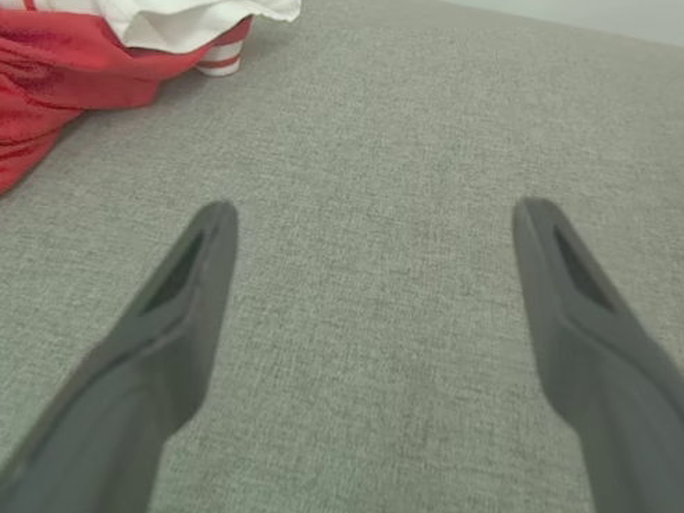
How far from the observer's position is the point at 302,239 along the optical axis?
0.234m

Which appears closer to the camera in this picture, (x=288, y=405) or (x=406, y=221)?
(x=288, y=405)

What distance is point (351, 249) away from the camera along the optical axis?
0.762 feet

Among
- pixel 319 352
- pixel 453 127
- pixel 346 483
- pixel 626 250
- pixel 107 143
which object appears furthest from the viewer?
pixel 453 127

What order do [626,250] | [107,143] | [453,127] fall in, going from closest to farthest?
[626,250], [107,143], [453,127]

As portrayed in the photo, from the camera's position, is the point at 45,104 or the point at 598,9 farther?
the point at 598,9

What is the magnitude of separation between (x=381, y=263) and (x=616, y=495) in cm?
15.9

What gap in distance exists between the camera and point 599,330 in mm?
81

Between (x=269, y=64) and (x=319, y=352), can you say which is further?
(x=269, y=64)

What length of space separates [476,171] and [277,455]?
13.9 cm

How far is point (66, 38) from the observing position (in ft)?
0.785

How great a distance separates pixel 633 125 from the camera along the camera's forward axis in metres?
0.306

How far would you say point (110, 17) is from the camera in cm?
24.5

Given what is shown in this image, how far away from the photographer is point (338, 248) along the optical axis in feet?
0.764

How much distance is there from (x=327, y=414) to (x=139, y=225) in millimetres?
96

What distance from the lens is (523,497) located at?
181mm

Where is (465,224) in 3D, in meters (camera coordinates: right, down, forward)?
(0.045, -0.012, 0.244)

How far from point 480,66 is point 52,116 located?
0.676 feet

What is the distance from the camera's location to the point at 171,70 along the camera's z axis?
0.881 ft

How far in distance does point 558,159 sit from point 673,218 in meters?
0.051

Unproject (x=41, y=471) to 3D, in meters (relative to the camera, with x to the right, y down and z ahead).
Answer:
(-0.028, 0.020, 0.066)

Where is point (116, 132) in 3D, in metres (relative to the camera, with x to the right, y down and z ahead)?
(-0.091, -0.051, 0.270)

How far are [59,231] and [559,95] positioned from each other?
0.234 meters
